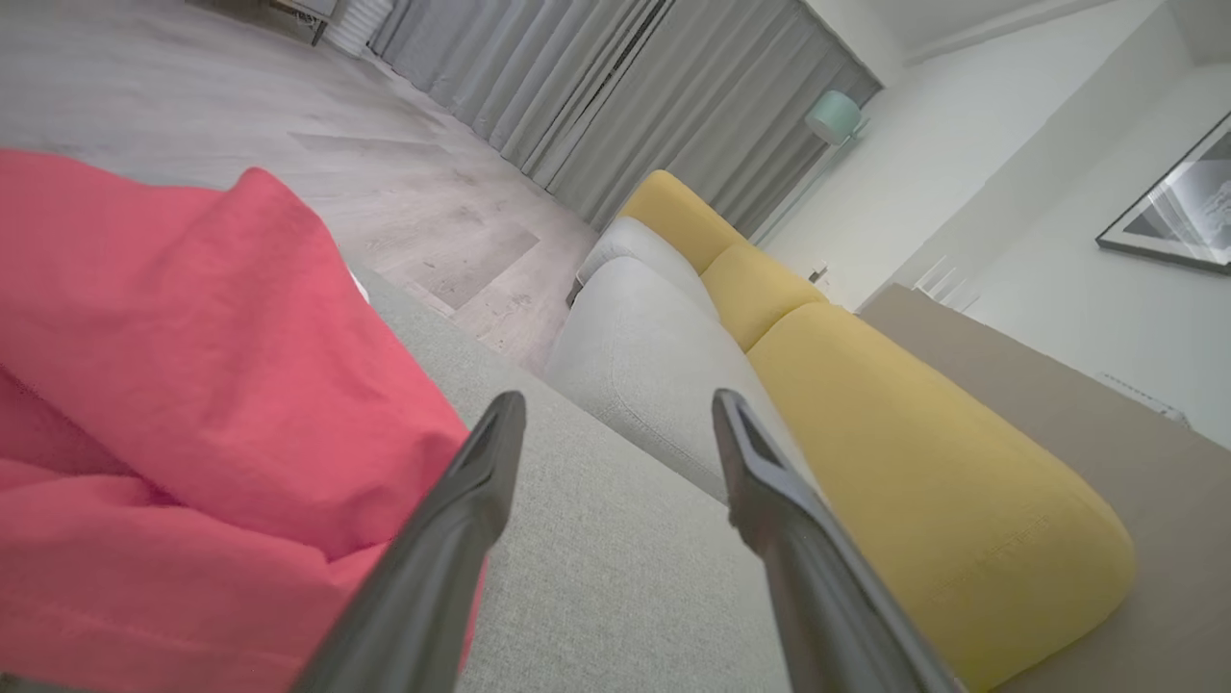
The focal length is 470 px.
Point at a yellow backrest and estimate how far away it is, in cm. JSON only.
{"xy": [993, 542], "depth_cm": 69.7}
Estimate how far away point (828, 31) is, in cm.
305.5
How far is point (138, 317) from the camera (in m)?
0.132
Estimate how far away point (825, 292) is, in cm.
217.7
